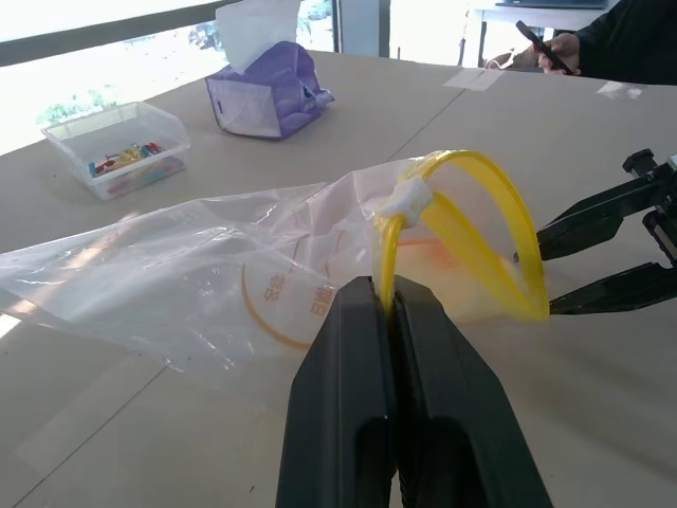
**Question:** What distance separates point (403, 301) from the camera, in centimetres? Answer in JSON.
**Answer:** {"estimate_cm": 7.9}

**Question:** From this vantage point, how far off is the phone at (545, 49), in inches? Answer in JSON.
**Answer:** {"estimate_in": 30.6}

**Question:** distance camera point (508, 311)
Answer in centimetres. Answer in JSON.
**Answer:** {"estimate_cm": 16.6}

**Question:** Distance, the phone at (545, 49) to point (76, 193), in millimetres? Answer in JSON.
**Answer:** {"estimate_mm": 826}

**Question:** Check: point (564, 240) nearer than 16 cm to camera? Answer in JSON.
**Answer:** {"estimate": false}

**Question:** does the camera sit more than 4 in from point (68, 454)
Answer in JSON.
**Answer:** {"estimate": true}

